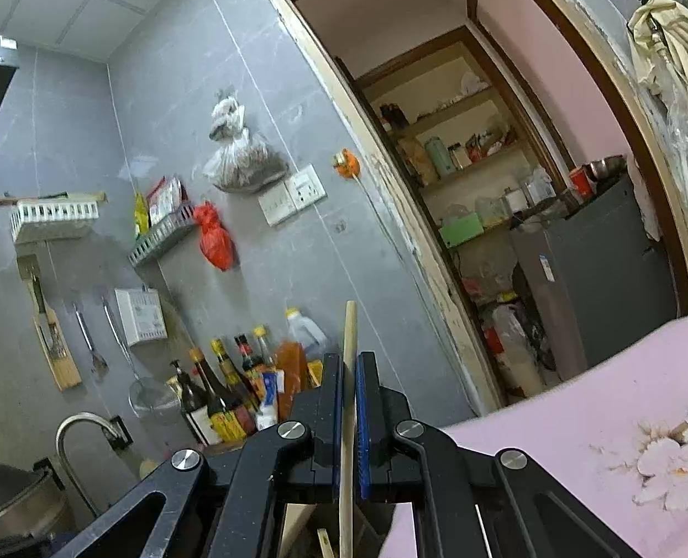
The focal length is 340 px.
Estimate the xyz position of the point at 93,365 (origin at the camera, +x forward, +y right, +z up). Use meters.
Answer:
(0.666, -0.630, -0.220)

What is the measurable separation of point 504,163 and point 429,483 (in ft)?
7.09

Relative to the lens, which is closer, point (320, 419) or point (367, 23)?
point (320, 419)

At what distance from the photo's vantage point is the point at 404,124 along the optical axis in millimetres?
1912

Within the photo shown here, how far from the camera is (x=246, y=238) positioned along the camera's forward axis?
2.889 feet

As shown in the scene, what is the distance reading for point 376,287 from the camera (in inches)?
31.38

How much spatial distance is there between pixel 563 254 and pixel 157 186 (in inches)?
52.41

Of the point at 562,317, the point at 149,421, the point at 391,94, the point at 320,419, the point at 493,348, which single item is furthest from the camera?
the point at 391,94

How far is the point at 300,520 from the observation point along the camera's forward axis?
0.38 m

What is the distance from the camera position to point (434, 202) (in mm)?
2001

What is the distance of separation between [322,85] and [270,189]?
0.994 feet

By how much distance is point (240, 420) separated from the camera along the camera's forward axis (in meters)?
0.75

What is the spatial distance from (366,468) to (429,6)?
8.069 ft

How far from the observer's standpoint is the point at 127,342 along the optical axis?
2.578 ft

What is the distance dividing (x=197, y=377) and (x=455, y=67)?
7.292 feet

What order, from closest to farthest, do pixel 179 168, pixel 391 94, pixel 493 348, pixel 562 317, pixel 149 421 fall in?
pixel 149 421 < pixel 179 168 < pixel 562 317 < pixel 493 348 < pixel 391 94

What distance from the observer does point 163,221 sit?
82.7 centimetres

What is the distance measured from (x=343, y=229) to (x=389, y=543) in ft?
2.16

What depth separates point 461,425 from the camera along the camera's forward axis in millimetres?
430

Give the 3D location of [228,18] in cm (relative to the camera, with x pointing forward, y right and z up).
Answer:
(80.3, -36.9, 83.3)

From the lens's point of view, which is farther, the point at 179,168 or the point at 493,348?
the point at 493,348

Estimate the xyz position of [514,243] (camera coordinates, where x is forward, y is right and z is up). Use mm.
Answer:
(1369, 757, 155)

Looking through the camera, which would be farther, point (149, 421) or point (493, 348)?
point (493, 348)
